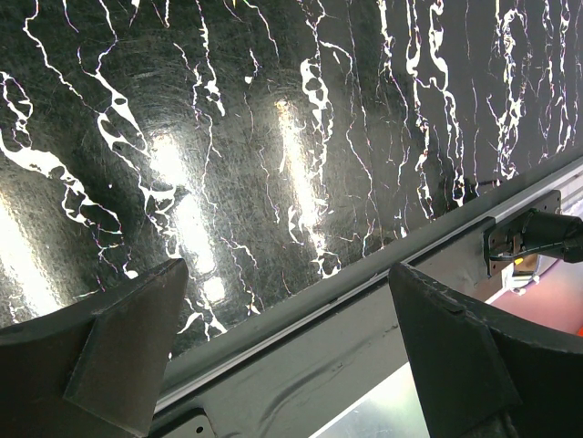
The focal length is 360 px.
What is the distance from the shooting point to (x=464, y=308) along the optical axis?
3.62 inches

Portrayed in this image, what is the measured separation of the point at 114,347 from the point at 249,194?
21.8 cm

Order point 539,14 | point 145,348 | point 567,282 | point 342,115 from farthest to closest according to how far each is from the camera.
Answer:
point 567,282
point 539,14
point 342,115
point 145,348

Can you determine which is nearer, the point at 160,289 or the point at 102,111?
the point at 160,289

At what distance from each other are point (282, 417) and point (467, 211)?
0.342 meters

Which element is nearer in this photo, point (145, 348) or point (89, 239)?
point (145, 348)

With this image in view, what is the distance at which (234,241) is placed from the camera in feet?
0.980

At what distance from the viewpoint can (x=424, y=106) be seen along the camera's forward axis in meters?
0.387

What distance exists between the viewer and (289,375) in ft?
1.156

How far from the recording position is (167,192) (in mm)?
264

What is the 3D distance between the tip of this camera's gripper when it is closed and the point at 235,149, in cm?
16.3

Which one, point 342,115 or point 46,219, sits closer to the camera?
point 46,219

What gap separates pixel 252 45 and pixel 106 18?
10.3cm

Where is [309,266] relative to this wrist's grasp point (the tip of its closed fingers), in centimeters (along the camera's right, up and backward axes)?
(1.8, -2.4, -19.5)

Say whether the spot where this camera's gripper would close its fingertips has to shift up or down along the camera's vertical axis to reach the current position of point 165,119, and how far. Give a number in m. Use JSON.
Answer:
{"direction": "up", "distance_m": 0.093}

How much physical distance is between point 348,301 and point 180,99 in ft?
0.842

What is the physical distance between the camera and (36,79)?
21.3 centimetres

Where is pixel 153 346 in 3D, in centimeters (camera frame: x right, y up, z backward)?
(-4.4, -3.9, -11.2)

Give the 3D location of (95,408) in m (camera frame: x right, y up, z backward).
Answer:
(-0.045, -0.042, -0.079)

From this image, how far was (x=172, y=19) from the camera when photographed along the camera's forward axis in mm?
245

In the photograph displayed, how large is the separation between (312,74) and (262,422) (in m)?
0.329

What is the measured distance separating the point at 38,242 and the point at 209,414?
7.91 inches

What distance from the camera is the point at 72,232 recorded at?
0.237 meters

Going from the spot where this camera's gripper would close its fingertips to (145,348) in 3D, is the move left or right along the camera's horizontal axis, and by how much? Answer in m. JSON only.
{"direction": "left", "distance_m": 0.042}

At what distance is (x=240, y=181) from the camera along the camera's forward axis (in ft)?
0.959

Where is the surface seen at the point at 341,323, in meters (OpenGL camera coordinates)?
(0.051, -0.107, -0.377)

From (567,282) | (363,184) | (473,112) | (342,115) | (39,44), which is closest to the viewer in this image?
(39,44)
